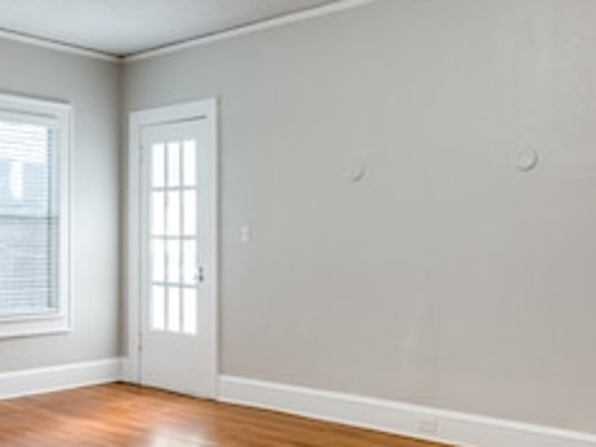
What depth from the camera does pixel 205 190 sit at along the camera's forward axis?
236 inches

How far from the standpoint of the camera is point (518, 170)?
437 centimetres

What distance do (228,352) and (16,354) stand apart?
5.39ft

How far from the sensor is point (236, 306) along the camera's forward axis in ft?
19.0

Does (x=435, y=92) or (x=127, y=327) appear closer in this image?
(x=435, y=92)

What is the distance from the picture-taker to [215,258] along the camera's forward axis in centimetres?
591

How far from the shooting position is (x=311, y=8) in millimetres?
5318

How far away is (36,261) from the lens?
6.06 m

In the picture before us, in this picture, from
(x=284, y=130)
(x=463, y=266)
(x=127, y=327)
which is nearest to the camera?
(x=463, y=266)

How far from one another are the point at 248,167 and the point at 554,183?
2311 mm

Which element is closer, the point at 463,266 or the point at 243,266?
the point at 463,266

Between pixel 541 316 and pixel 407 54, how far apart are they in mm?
1790

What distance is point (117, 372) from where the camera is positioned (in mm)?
6599

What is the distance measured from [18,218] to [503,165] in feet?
12.1

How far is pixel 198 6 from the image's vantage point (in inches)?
206

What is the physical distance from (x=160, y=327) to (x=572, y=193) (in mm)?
3514

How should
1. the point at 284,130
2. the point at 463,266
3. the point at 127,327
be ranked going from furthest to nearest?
the point at 127,327 → the point at 284,130 → the point at 463,266

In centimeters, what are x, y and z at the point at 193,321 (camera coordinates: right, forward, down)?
(-83, 605, 77)

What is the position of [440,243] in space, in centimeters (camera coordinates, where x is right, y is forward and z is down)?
(85, 468, 12)

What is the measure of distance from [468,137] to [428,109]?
1.09ft

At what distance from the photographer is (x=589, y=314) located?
4105 millimetres

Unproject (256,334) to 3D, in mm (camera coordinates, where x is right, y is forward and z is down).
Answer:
(-313, 5657, 812)
